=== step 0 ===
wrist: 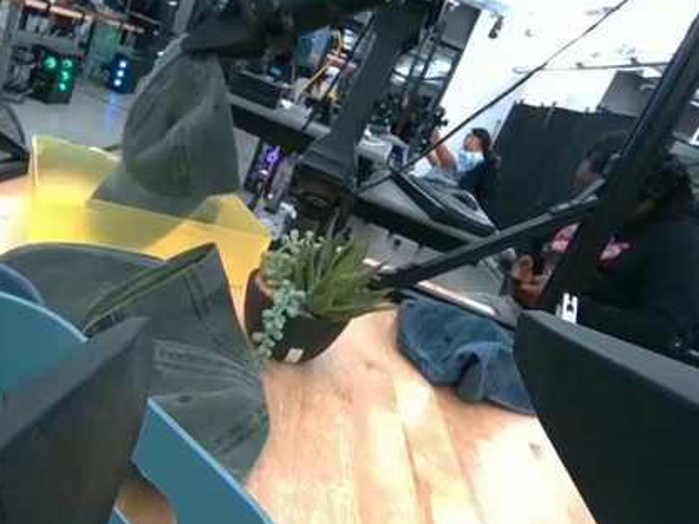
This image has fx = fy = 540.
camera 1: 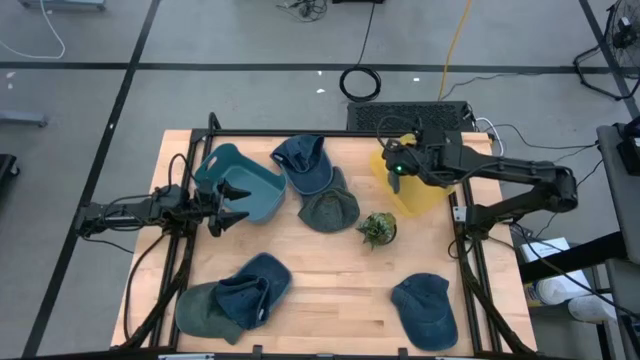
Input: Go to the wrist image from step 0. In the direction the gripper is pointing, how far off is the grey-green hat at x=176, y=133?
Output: 41.3 cm.
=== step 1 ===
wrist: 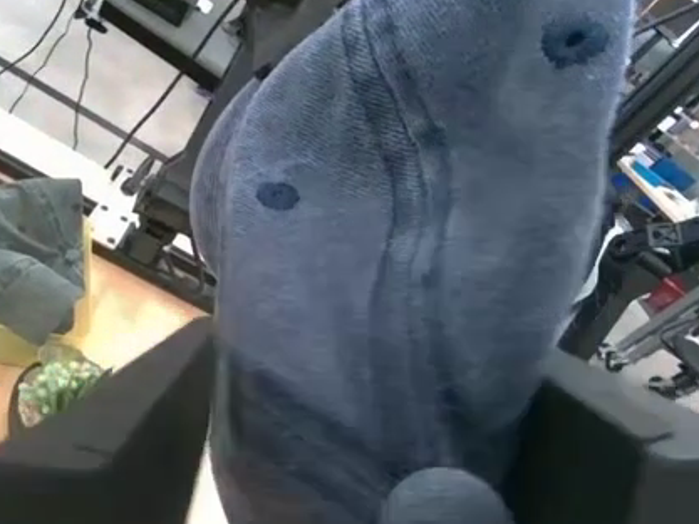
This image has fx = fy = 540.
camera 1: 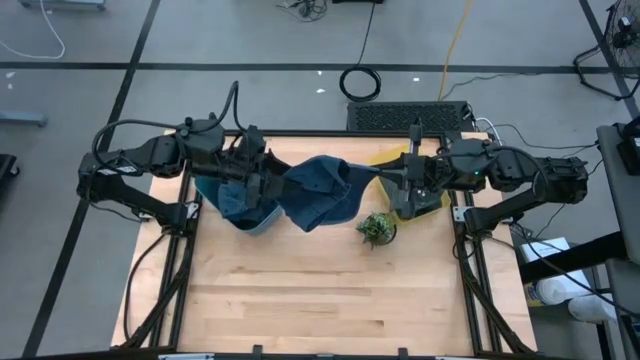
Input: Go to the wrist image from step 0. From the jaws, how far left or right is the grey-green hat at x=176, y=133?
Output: Left by 10.6 cm.
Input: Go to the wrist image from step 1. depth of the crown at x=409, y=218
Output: 8.2 cm.
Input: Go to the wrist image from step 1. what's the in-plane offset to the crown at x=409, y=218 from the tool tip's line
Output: Right by 1.0 cm, up by 3.0 cm.
